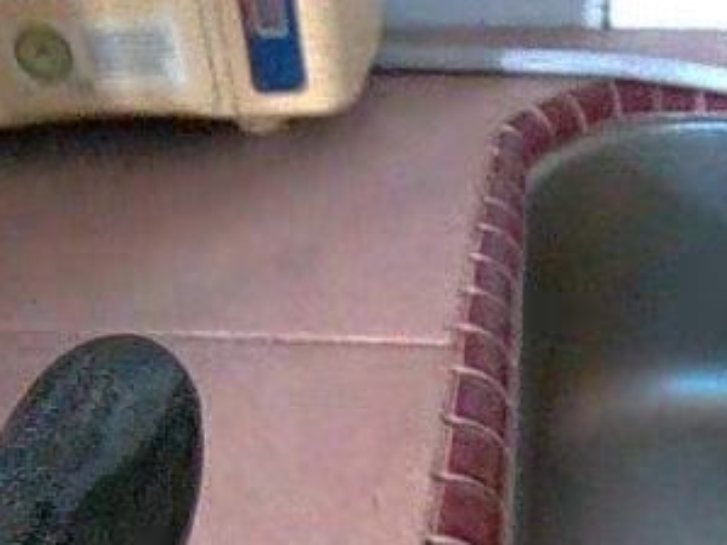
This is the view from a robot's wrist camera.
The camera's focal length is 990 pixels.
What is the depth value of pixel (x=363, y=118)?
397 mm.
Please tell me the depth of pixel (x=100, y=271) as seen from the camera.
308 mm.
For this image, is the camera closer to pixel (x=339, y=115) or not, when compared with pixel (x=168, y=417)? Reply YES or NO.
NO.
